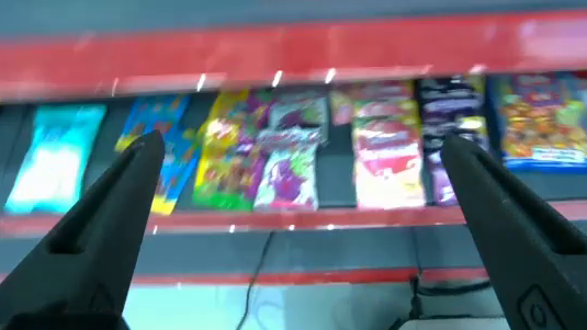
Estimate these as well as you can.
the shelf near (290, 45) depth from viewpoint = 254 millimetres.
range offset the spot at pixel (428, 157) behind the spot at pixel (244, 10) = 394 millimetres.
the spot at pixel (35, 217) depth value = 603 millimetres.
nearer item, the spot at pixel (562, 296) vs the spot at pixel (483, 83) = The spot at pixel (562, 296).
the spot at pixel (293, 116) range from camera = 682 millimetres.
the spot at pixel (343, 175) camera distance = 650 millimetres.
